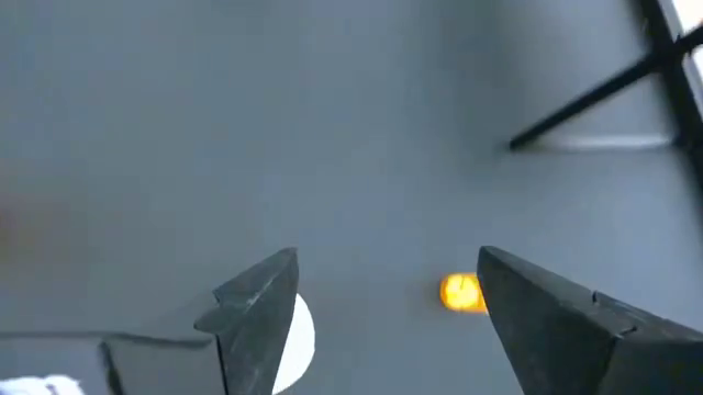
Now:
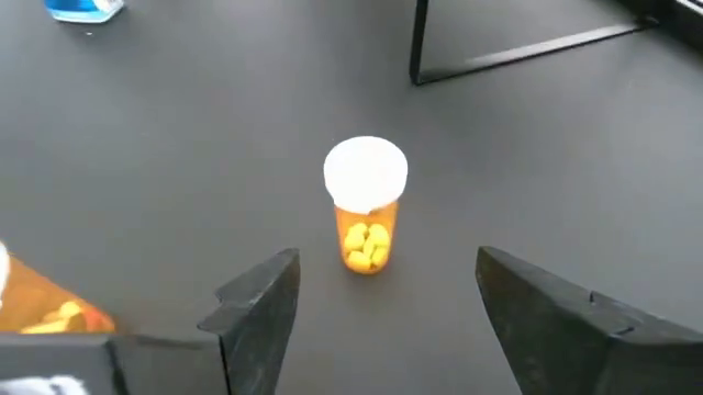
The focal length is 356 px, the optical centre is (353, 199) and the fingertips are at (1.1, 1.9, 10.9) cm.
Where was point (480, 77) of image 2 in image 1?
[565, 158]
